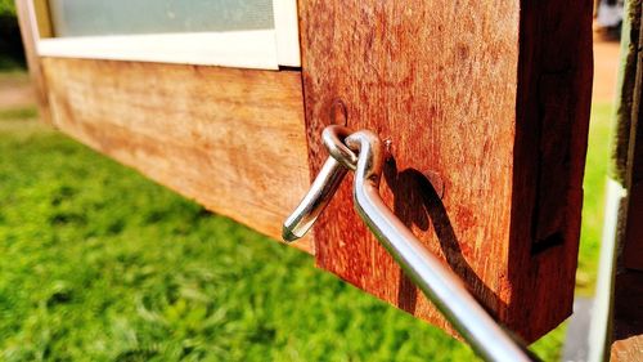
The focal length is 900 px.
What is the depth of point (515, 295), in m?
0.512
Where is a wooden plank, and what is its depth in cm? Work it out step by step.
Location: (192, 130)
Edges: (45, 76), (307, 171)
Span in the image = sqrt((307 - 45)^2 + (171 - 76)^2) = 279 px
Physical span: about 25.0 cm
Depth = focal length * physical span / span in the image = 900 * 25.0 / 279 = 80.6 cm
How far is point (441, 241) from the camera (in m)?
0.534
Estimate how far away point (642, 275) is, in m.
0.539
